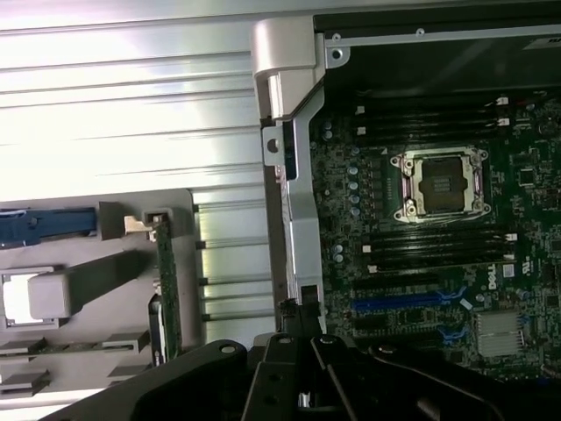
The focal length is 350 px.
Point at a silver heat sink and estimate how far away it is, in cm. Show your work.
Location: (502, 333)
Edge pixels: (496, 311), (500, 356)
Size in the image = sqrt((500 - 496)**2 + (356 - 311)**2) = 45 px
Real size ~ 4.8 cm
Depth = focal length * real size / size in the image = 350 * 4.8 / 45 = 37.3 cm
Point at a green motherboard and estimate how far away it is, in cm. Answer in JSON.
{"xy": [525, 210], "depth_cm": 35.4}
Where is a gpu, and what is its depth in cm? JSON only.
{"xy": [165, 281], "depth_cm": 29.7}
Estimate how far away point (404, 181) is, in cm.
34.6
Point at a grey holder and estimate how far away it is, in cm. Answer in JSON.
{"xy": [114, 210], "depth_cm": 34.8}
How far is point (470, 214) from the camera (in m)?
0.351
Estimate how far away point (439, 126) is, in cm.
34.7
